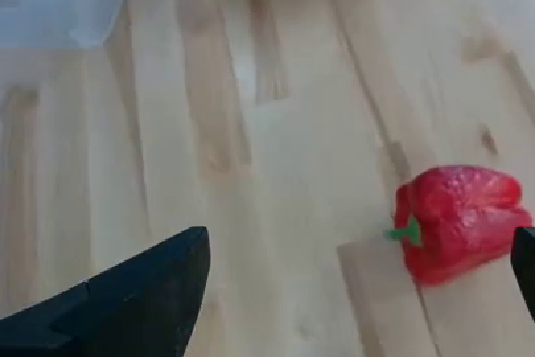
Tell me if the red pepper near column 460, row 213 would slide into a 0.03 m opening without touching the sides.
Nope.
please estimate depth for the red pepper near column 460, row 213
9.5 in.
